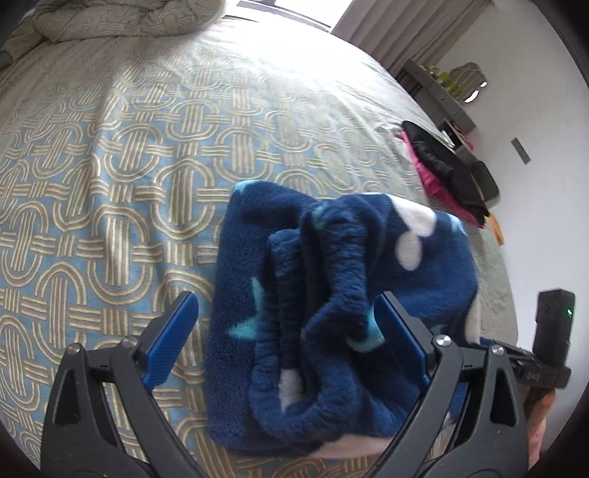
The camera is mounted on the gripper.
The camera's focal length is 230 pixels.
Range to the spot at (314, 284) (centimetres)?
12.2 cm
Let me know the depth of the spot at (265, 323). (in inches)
5.1 in
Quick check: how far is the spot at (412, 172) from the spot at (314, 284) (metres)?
0.378 m
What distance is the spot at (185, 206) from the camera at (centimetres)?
18.9 cm
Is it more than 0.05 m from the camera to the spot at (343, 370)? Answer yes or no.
yes
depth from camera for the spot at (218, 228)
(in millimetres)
193 mm
